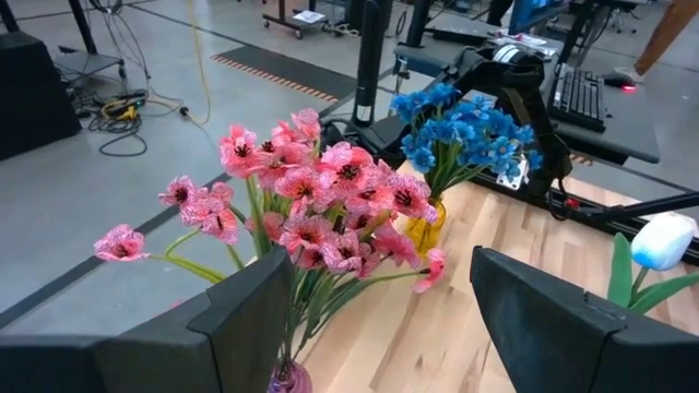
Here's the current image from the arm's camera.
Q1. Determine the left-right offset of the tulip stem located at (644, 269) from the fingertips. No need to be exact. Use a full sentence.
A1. Lining my fingers up with the tulip stem located at (644, 269) takes a sideways move of 23 cm to the right.

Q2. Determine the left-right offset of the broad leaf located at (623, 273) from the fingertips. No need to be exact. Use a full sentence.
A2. Lining my fingers up with the broad leaf located at (623, 273) takes a sideways move of 22 cm to the right.

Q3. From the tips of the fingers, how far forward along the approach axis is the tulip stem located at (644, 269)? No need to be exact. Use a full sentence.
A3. The gripper's remaining advance to be level with the tulip stem located at (644, 269) is 16 cm.

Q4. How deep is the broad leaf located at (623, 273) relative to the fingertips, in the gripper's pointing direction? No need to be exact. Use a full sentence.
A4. Ignoring sideways offset, the broad leaf located at (623, 273) is ahead of the fingertips along the gripper's pointing direction by 17 cm.

